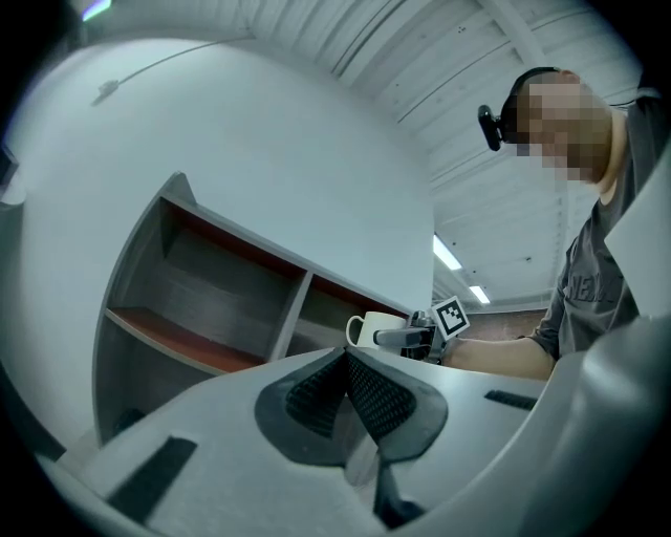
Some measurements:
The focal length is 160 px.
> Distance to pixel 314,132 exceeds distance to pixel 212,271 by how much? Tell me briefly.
In this image, pixel 314,132 is behind pixel 212,271 by roughly 241 mm.
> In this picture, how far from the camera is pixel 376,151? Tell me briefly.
From the viewpoint of this photo, pixel 376,151 is 725 mm away.
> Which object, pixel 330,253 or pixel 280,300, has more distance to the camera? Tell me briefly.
Of pixel 330,253 and pixel 280,300, the one farther from the camera is pixel 330,253.
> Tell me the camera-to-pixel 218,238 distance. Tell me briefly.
Looking through the camera, pixel 218,238 is about 254 mm away.
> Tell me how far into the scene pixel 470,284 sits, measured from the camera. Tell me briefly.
Pixel 470,284 is at a depth of 2782 mm.
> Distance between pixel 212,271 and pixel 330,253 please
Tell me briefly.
A straight line from pixel 212,271 to pixel 330,253 would be 310 mm long.
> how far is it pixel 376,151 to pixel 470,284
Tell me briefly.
distance from pixel 376,151 to pixel 470,284 is roughly 3423 mm
